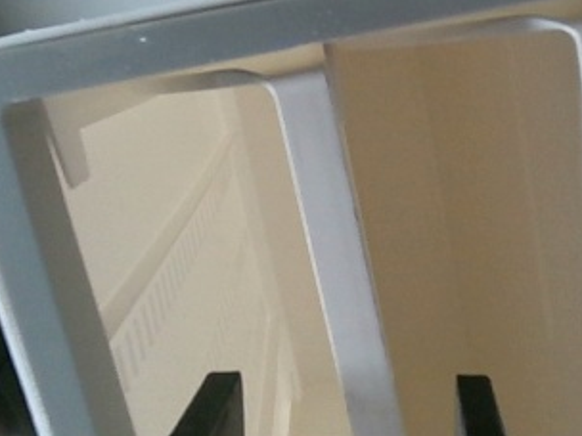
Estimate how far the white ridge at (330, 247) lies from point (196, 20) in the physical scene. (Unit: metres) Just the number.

0.055

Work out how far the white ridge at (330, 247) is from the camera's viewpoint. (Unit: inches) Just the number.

6.4

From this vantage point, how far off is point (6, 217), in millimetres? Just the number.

162

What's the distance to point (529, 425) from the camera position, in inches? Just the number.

10.2

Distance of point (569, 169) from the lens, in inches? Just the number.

7.1

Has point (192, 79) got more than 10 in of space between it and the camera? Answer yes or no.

No

